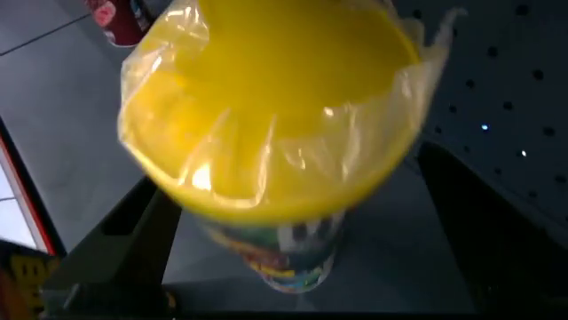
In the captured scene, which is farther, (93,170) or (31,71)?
(31,71)

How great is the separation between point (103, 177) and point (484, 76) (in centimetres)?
33.2

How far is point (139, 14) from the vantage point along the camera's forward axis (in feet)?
1.182

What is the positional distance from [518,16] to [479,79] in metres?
0.041

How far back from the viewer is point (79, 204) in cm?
27.7

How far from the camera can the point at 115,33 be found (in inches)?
14.40

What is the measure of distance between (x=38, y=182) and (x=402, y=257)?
0.351 meters

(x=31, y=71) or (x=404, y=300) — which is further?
(x=31, y=71)

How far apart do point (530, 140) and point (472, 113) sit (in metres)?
0.036

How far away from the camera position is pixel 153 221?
85 millimetres

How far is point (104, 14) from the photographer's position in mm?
344

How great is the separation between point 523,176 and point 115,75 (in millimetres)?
427

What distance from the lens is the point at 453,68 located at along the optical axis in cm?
19.3

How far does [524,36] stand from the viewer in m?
0.153

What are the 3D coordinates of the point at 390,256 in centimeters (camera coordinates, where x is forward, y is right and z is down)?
(23.8, 8.9, 7.8)

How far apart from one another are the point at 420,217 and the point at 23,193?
37.8cm

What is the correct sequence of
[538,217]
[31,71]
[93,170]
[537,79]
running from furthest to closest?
[31,71] > [93,170] > [538,217] > [537,79]

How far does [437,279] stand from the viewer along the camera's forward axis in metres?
0.227

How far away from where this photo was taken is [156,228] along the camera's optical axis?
0.284 feet

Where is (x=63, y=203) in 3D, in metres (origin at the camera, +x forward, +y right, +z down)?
(0.278, -0.210, 0.041)

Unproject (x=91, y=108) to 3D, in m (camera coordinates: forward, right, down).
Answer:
(0.339, -0.222, -0.061)

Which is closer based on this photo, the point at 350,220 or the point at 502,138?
the point at 502,138

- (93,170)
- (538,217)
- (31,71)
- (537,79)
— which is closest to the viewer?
(537,79)
